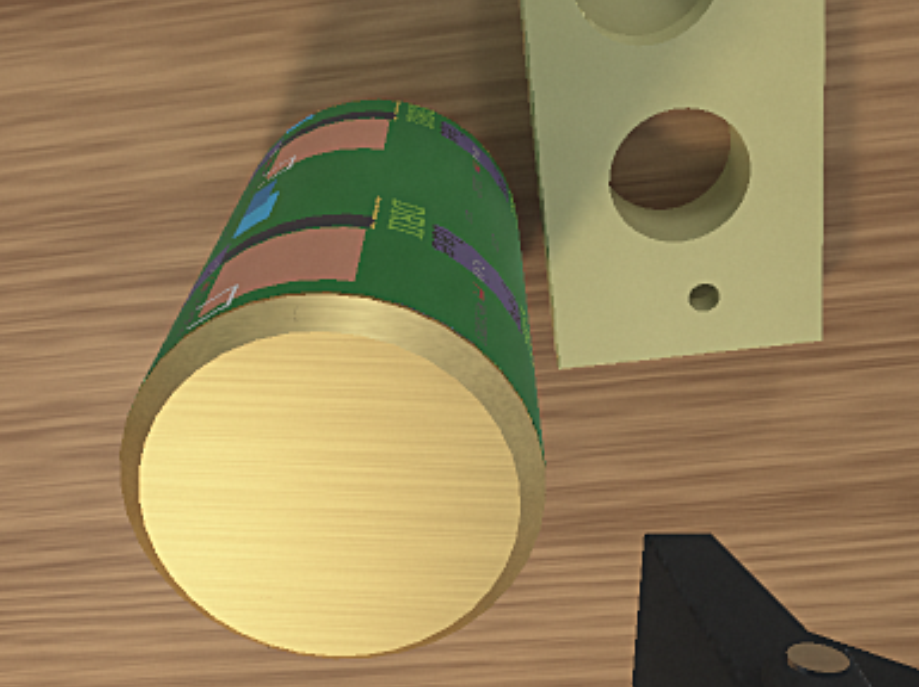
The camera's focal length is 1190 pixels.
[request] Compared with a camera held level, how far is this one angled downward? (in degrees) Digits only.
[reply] 65
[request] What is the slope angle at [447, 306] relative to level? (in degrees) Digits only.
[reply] 90
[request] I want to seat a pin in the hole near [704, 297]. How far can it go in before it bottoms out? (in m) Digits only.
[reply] 0.008
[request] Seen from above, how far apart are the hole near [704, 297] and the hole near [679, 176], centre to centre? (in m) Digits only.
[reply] 0.029
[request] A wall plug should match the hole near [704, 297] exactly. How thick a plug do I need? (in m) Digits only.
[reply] 0.007
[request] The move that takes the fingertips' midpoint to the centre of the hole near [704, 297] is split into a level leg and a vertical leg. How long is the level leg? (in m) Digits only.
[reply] 0.080
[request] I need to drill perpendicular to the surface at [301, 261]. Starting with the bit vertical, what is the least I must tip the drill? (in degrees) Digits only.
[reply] 90
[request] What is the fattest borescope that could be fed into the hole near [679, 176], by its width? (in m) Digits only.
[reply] 0.030
